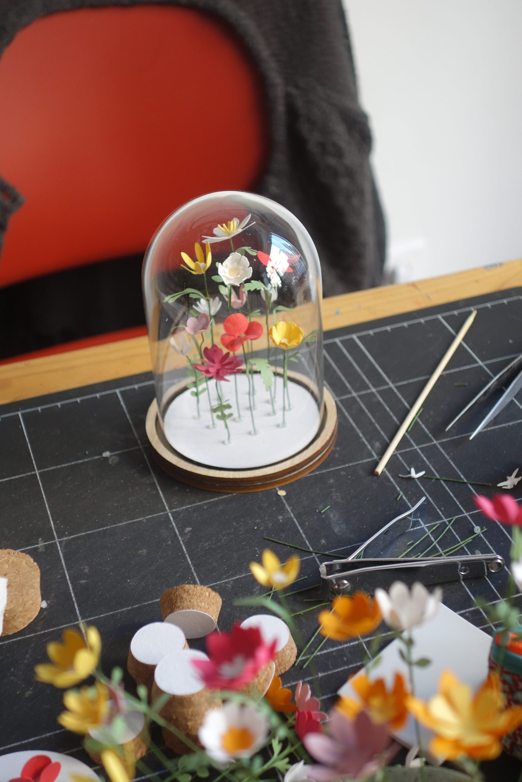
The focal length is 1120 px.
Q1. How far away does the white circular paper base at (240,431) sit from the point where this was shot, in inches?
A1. 22.3in

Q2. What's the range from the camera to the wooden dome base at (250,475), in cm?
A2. 54.0cm

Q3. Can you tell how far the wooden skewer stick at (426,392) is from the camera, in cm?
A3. 59.7cm

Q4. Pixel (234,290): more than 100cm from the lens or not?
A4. no

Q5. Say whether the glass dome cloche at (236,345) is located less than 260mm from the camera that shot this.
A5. no

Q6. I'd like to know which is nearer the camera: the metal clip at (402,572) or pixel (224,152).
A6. the metal clip at (402,572)

